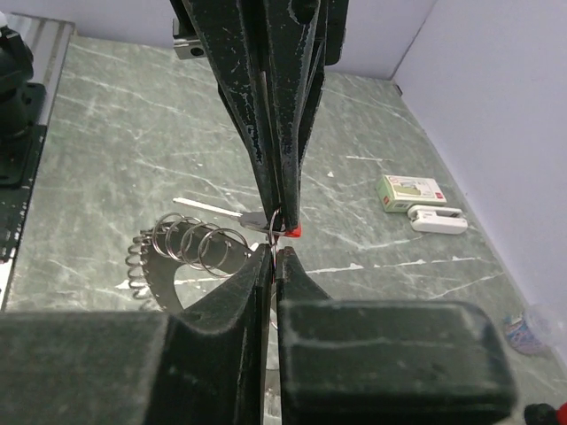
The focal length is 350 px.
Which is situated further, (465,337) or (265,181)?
(265,181)

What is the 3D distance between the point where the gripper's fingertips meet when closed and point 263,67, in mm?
73

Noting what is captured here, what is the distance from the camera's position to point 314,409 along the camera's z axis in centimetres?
2.9

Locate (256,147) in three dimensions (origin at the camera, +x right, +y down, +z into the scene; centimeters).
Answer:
(-1.2, -2.3, 12.6)

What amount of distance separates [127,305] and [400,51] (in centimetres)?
81.9

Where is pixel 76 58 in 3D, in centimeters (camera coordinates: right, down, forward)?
(-37.2, -26.3, 60.0)

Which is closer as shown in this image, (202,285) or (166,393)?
(166,393)

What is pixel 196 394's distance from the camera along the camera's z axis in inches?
1.58

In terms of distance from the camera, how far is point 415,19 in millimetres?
791

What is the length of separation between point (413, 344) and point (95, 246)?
0.457 meters

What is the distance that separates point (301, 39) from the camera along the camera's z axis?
4.29 inches

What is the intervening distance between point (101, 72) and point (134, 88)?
2.60 inches

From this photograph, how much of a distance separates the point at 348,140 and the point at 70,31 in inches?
21.87

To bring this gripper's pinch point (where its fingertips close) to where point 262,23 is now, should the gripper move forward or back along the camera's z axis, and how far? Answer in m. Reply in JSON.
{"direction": "back", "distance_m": 0.040}

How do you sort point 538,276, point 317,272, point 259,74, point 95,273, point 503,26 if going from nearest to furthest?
1. point 259,74
2. point 95,273
3. point 317,272
4. point 538,276
5. point 503,26

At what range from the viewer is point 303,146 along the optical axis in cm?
15.6

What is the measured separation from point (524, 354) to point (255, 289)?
0.571 meters

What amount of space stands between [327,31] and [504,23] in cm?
64.9

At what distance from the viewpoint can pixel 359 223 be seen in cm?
56.2

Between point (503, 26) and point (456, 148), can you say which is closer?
point (503, 26)

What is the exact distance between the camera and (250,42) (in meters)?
0.111

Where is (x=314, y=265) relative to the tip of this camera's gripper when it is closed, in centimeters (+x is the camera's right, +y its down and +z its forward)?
(3.7, 6.1, 34.1)

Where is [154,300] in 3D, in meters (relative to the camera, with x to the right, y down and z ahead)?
(-0.155, 0.104, 0.397)

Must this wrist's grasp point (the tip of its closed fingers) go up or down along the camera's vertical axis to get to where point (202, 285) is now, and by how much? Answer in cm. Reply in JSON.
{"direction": "down", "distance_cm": 7.6}

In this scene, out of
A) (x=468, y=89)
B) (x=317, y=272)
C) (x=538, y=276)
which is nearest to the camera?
(x=317, y=272)

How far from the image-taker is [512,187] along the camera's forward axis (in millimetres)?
610

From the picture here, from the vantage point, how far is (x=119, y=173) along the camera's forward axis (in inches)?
19.12
